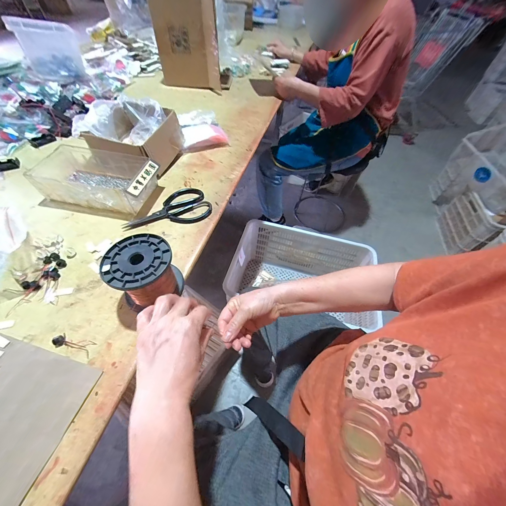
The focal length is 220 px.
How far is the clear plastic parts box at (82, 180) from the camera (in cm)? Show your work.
Edges: (31, 167), (152, 192)
True size ≈ 28.2 cm
Size in the image = √((152 − 31)² + (192 − 167)²) = 124 px
Depth = focal length × true size ÷ size in the image = 220 × 28.2 ÷ 124 = 50.0 cm
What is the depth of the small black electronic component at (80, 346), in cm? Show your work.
Edges: (52, 339), (89, 351)
True size ≈ 5.8 cm
Size in the image = √((89 − 52)² + (351 − 339)²) = 39 px
Depth = focal length × true size ÷ size in the image = 220 × 5.8 ÷ 39 = 32.7 cm
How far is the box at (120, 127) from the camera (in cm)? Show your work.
Edges: (81, 131), (169, 167)
True size ≈ 25.0 cm
Size in the image = √((169 − 81)² + (167 − 131)²) = 95 px
Depth = focal length × true size ÷ size in the image = 220 × 25.0 ÷ 95 = 57.9 cm
